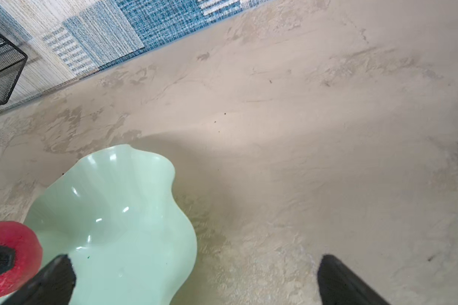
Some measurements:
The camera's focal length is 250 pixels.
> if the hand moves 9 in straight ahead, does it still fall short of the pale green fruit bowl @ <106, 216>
No
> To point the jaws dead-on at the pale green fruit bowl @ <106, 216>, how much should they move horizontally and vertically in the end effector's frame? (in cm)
Left 10.5 cm, then down 13.9 cm
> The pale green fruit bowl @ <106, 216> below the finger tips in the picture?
No
